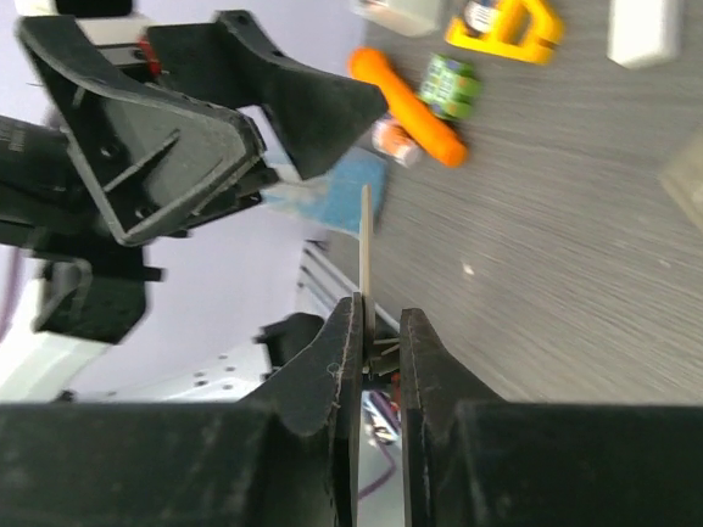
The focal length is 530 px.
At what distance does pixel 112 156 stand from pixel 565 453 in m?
0.232

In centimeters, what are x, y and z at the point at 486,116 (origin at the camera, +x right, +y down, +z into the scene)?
(12.5, -13.6, 47.5)

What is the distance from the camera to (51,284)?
0.362m

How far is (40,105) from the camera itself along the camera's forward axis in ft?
2.143

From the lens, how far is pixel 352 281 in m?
0.718

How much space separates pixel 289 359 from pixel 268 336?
0.033 metres

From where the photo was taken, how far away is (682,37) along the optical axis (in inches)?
12.15

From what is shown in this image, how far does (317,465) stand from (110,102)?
0.209 meters

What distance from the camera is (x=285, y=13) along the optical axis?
72.4 cm

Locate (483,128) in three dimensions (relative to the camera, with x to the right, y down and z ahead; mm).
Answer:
(123, -126, 479)

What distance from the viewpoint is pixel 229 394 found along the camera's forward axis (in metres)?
0.511

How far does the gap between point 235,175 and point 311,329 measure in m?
0.355

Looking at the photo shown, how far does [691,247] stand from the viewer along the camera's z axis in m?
0.303

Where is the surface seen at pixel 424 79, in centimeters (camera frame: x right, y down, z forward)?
(7.7, -19.1, 54.0)

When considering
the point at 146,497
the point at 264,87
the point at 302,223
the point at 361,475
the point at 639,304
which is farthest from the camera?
the point at 302,223

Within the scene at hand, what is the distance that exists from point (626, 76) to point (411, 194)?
27.7 cm

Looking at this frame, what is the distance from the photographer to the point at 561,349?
0.392m

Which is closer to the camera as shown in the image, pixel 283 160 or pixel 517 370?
pixel 283 160

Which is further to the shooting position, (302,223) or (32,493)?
(302,223)

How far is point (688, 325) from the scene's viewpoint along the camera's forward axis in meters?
0.303

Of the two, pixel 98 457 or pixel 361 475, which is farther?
pixel 361 475

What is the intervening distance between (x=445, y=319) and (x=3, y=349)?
36.8cm

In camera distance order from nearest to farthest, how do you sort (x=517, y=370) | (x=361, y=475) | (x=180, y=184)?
(x=180, y=184) → (x=517, y=370) → (x=361, y=475)
